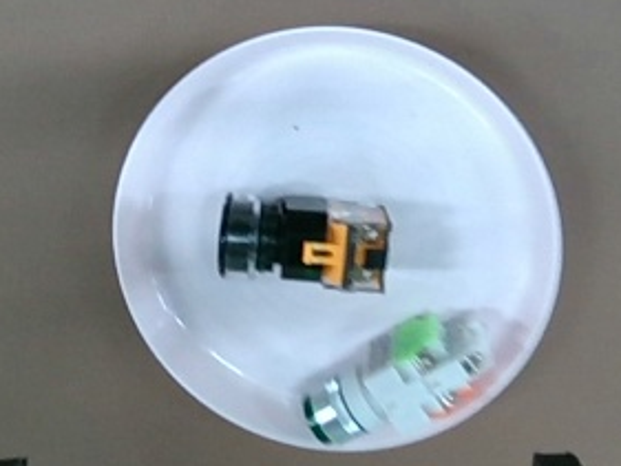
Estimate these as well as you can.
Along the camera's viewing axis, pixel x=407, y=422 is 35.6 centimetres out.
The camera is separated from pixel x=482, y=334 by 36.1 centimetres.
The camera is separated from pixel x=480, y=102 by 33.3 centimetres.
